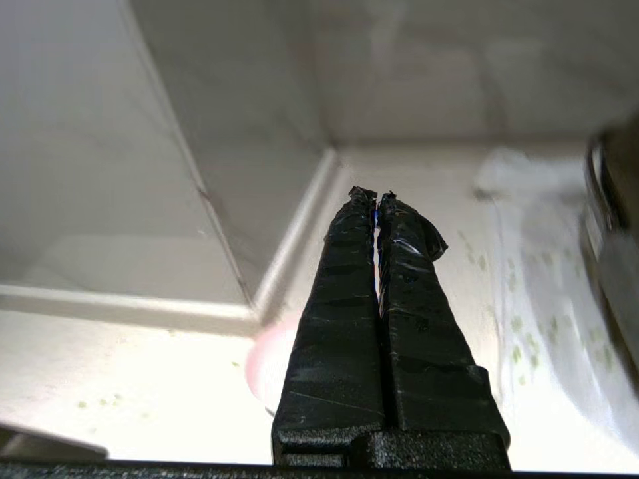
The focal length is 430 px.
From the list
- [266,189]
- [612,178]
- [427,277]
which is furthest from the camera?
[266,189]

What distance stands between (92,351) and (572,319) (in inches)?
22.79

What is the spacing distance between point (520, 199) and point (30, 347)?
707 mm

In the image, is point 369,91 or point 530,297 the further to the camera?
point 369,91

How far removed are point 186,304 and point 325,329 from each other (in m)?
0.469

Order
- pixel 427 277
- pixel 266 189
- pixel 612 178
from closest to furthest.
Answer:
pixel 427 277 → pixel 612 178 → pixel 266 189

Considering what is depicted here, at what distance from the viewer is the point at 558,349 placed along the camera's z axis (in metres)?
0.429

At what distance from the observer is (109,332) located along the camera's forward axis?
0.584 metres

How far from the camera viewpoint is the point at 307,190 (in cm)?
62.6

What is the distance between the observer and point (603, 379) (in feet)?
1.306

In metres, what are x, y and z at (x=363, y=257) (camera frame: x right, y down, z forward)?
(0.011, 0.004, 0.107)

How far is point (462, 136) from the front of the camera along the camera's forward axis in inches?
27.02

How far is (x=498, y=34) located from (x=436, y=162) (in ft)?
0.648

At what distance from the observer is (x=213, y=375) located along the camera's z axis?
498 mm

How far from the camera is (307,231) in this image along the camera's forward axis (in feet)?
1.934

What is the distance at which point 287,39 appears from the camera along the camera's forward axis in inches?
21.88

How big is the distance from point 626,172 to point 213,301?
429 mm

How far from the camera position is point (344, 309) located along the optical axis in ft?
0.298

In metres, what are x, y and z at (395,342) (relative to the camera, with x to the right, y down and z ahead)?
(0.015, 0.020, 0.082)

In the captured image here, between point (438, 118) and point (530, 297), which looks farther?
point (438, 118)

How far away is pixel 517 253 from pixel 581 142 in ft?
0.825

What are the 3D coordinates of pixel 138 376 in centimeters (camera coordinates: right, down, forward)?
(-21.7, 16.5, 52.3)

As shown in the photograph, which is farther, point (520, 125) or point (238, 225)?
point (520, 125)
